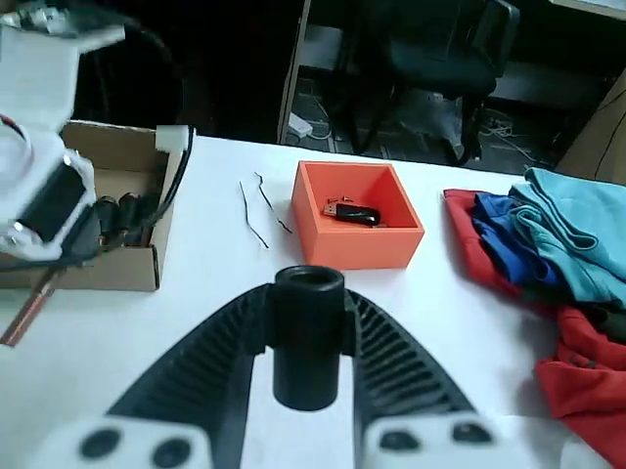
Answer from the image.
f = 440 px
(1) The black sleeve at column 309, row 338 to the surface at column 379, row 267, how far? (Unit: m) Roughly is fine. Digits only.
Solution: 0.30
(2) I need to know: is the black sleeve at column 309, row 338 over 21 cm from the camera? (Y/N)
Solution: N
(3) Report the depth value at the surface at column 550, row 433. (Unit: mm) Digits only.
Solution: 331
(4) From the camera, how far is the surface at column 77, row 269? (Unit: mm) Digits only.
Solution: 322
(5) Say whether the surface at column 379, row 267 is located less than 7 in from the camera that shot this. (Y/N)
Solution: N
